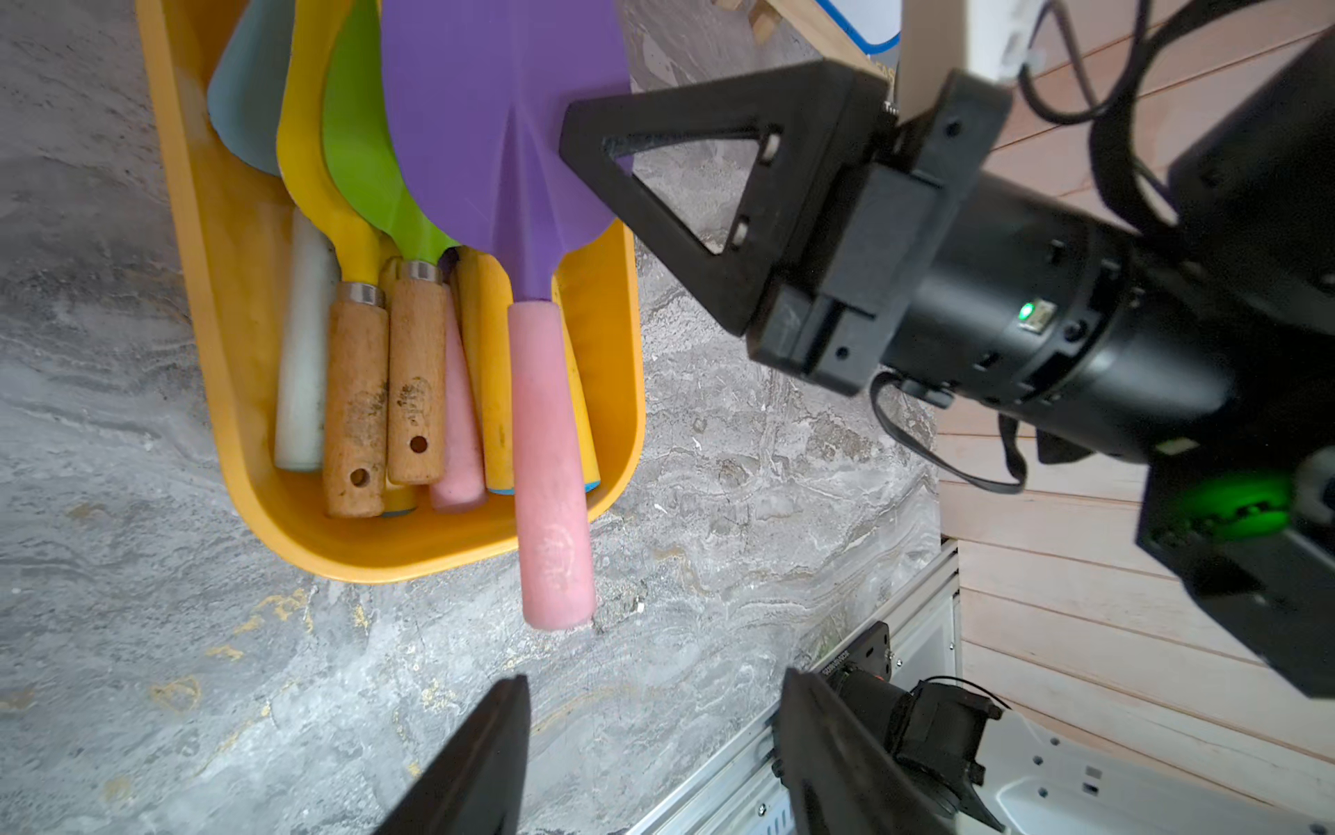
Prompt: Quick one: depth of the pink handle (cm)? Answer in JSON.
Response: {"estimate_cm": 14.8}

Prompt: how wide would u say the pink handle is
(in cm) Answer in JSON.
Response: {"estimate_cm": 2.1}

Prompt: Along its longest axis, how long is the pink handle (cm)? Answer in JSON.
Response: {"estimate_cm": 9.9}

